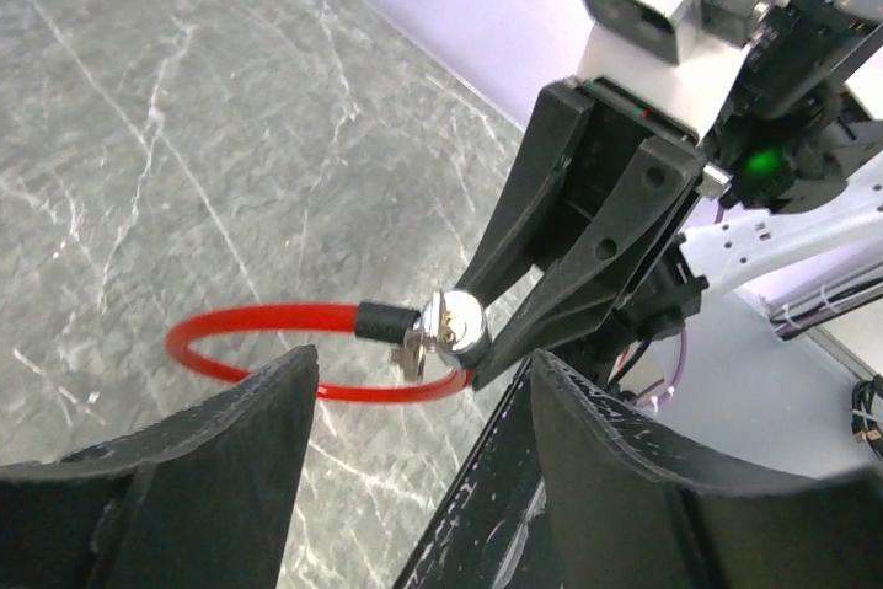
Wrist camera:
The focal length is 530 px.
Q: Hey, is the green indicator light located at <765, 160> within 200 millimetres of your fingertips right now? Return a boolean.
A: false
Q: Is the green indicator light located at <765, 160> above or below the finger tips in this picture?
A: above
